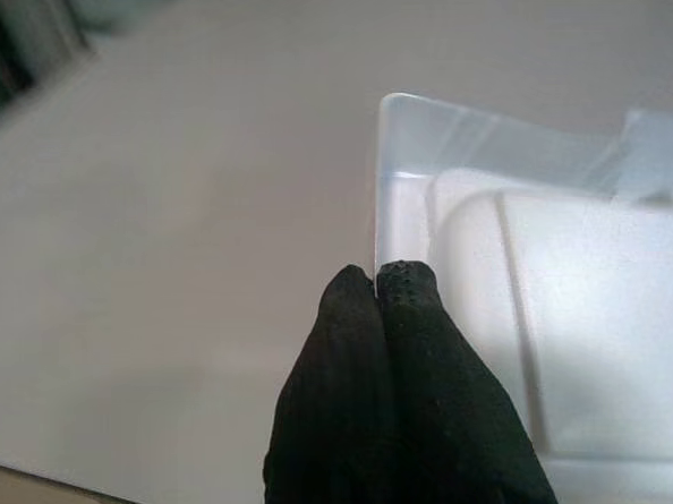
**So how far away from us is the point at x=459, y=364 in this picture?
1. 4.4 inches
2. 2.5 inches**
2

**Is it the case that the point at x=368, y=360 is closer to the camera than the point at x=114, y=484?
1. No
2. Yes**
2

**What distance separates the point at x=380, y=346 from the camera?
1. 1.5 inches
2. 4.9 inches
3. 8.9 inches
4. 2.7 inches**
4

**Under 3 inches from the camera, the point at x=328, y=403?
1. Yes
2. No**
1

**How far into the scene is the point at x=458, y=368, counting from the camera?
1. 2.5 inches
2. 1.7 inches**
1

